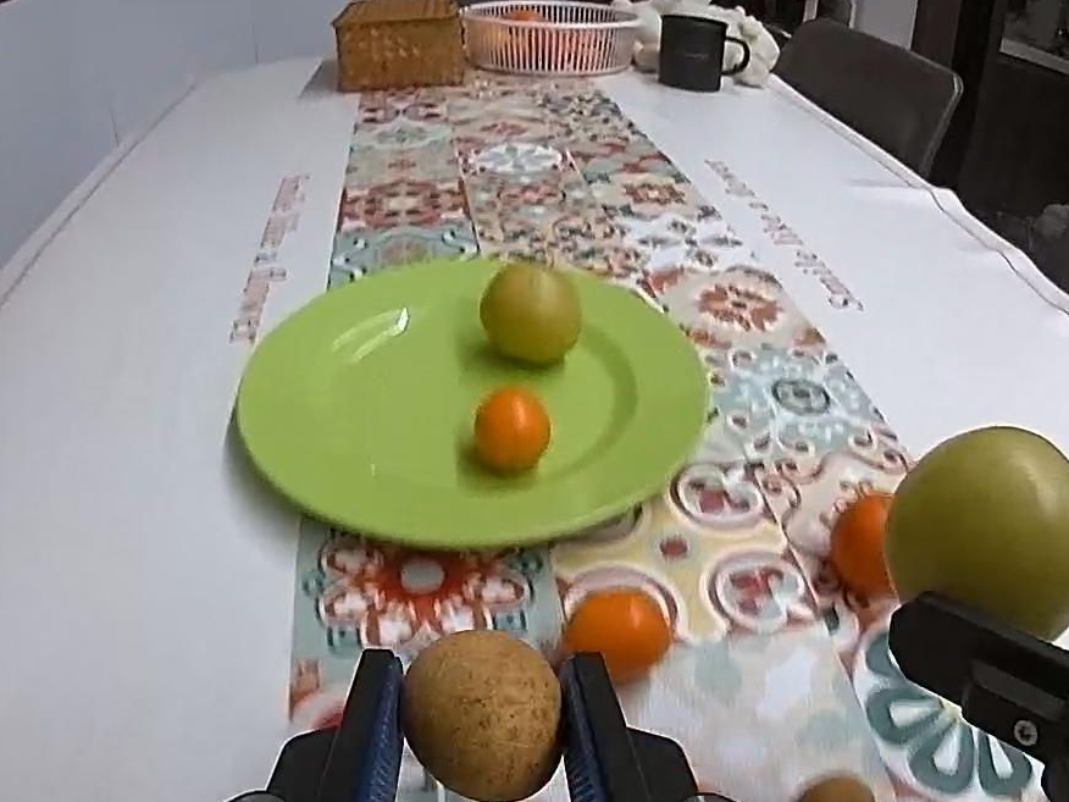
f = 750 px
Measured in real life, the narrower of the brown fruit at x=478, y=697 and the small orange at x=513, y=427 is the brown fruit.
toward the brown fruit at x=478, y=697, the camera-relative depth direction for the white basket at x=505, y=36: closer
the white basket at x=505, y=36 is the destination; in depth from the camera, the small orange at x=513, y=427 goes farther
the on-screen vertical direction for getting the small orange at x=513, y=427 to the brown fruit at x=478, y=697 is down
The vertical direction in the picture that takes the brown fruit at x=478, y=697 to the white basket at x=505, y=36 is up.
